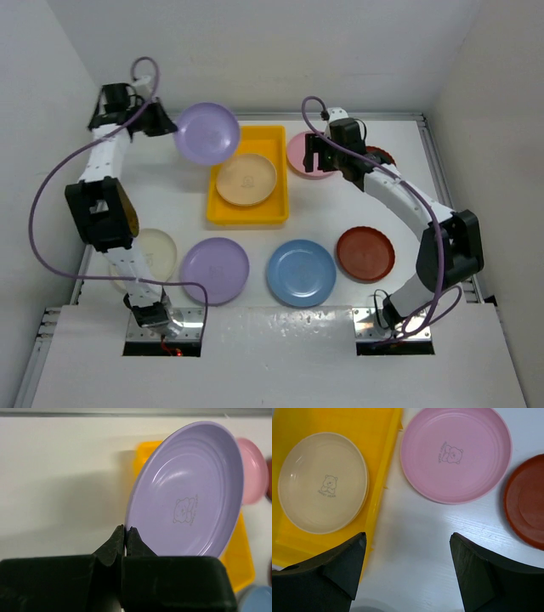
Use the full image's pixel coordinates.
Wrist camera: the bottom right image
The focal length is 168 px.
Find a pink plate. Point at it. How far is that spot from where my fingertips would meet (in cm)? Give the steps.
Where the fingertips would meet: at (408, 536), depth ≈ 14.9 cm
Pink plate: at (455, 452), depth ≈ 32.3 cm
Ahead = object depth - fingertip depth = 32.3 - 14.9 = 17.4 cm
Right of the fingertips ≈ 8.9 cm
Down from the fingertips ≈ -13.6 cm
Straight-line distance = sqrt(ahead^2 + right^2 + down^2) = sqrt(17.4^2 + 8.9^2 + (-13.6)^2) = 23.8 cm
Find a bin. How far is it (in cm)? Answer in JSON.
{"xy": [383, 480], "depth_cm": 29.6}
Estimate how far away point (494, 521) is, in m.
0.307
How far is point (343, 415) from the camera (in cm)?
36.1
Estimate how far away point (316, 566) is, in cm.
7.5
